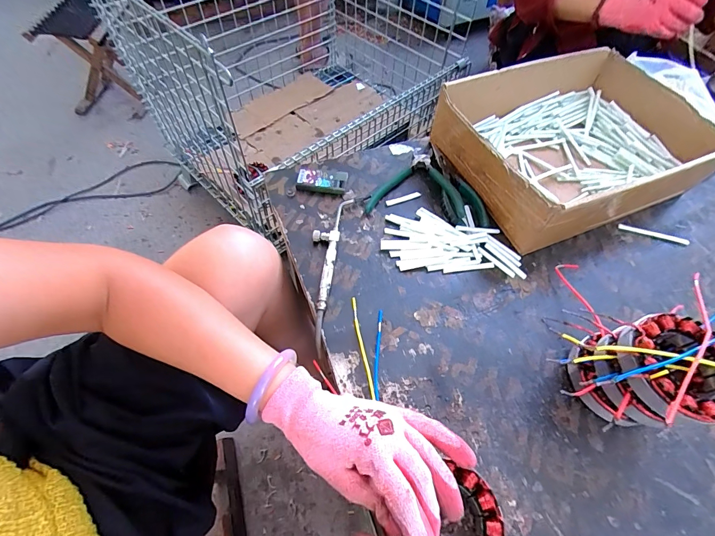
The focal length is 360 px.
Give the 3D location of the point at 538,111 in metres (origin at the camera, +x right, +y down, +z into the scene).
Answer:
(0.287, -0.248, 0.564)

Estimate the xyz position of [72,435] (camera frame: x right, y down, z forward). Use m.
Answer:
(-0.255, 0.149, 0.318)

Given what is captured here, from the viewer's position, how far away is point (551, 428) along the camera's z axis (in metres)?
0.34

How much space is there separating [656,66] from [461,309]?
0.50 metres

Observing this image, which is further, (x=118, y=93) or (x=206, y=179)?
(x=118, y=93)

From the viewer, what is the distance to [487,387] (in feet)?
1.18

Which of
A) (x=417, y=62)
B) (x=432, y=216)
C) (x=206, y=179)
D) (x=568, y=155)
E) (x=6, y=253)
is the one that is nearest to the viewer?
(x=6, y=253)

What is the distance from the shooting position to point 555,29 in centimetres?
78.3

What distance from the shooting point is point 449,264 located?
0.43 meters

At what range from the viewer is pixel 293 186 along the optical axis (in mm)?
483

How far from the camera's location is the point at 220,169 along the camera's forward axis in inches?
38.48

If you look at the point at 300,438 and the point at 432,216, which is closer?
the point at 300,438

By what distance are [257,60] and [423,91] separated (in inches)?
29.48

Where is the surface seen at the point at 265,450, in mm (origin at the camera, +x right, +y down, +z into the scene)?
(-214, 425, 829)

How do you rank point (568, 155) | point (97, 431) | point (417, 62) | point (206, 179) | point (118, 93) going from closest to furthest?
point (97, 431) < point (568, 155) < point (206, 179) < point (417, 62) < point (118, 93)

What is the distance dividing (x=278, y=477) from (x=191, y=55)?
88.7 cm

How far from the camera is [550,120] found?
56.5cm

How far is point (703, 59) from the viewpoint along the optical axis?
93.1cm

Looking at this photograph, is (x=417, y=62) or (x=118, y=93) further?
(x=118, y=93)

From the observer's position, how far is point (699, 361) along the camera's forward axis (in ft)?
0.92

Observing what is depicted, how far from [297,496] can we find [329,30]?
5.397 ft

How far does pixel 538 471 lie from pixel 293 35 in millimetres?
1599

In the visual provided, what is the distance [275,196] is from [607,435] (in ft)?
1.50
